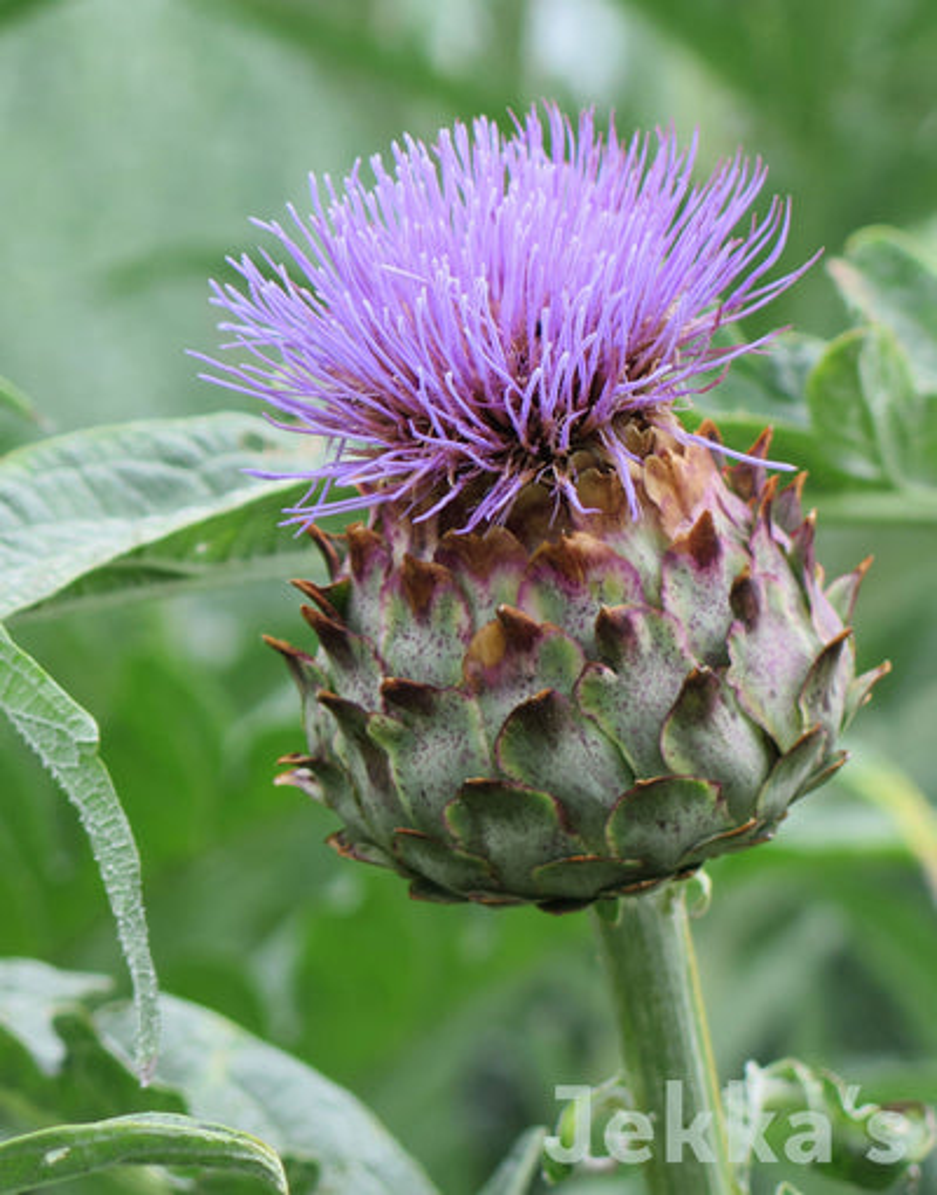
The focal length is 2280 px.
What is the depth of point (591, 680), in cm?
23.1
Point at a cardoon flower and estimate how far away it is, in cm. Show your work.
Pixel: (539, 516)
Endpoints: (476, 123), (603, 896)
Apparent size = √((603 - 476)² + (896 - 123)²) = 783 px
True size ≈ 8.3 cm
Depth = focal length × true size / apparent size = 2280 × 8.3 / 783 = 24.2 cm
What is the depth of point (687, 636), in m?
0.236
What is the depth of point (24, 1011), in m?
0.284
